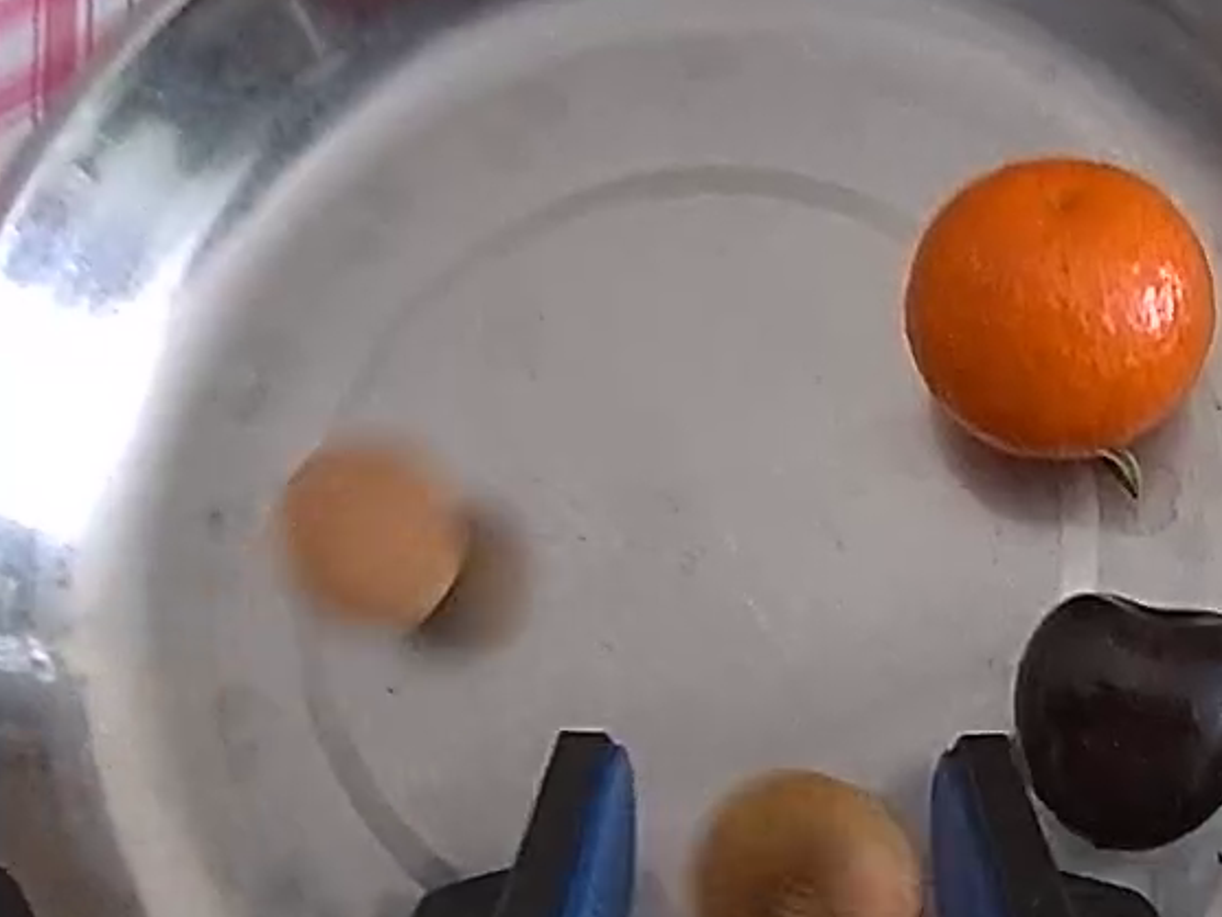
Q1. To push the tangerine at pixel x=1054, y=301 off the farther of the photo's left and right edges, which side of it do I poke, right or left?
A1. right

Q2. Dragging the tangerine at pixel x=1054, y=301 to the right in the image: toward the centre or away from the centre?
A2. away from the centre

